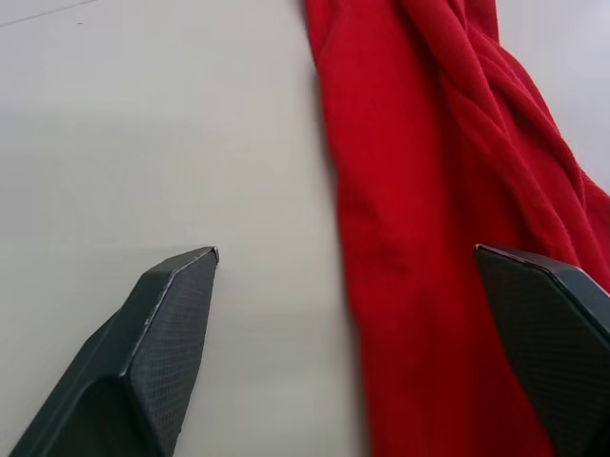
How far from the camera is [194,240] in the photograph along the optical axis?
0.11 meters

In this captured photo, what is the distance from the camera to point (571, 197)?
0.385ft

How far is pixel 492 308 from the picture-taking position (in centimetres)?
8.7

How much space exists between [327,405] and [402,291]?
0.116ft

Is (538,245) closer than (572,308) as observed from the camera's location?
No

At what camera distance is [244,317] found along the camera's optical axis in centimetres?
9.9

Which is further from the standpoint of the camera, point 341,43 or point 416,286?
point 341,43

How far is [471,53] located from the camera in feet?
0.45

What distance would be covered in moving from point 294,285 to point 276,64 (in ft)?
0.29

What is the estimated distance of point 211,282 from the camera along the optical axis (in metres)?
0.09

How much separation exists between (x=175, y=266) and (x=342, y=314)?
0.05m

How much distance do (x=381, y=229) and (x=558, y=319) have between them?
50 millimetres

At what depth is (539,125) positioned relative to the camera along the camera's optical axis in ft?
0.42

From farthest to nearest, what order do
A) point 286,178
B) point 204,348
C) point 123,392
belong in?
point 286,178, point 204,348, point 123,392

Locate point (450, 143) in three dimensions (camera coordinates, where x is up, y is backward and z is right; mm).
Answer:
(30, -135, 52)

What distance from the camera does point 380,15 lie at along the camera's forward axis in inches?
6.20

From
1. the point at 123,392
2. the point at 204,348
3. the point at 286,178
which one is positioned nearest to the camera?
the point at 123,392

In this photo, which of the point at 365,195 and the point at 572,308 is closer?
the point at 572,308

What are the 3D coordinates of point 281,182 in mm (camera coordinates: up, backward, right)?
(15, -126, -8)

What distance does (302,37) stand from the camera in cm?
15.9

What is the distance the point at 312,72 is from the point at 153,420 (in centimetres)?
13.2

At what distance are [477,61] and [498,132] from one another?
0.112 feet

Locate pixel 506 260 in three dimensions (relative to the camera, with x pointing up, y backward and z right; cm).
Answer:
(-0.7, -8.3, 4.5)
